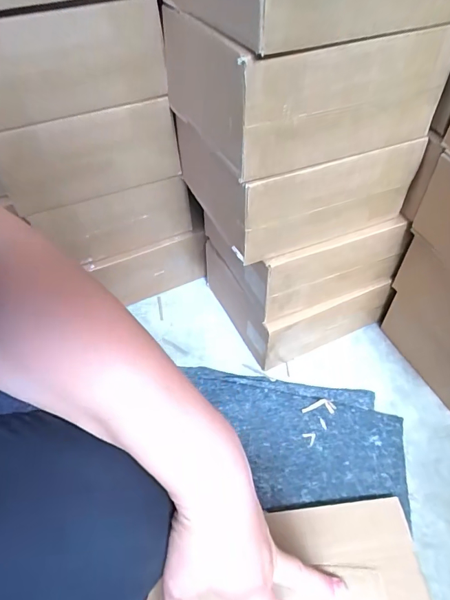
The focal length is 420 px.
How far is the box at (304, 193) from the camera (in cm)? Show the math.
Opposite edges: (178, 142), (421, 160)
Physical span ≈ 34.7 cm
Span in the image = √((421 − 178)² + (160 − 142)²) = 244 px
Depth = focal length × physical span / span in the image = 420 × 34.7 / 244 = 59.7 cm
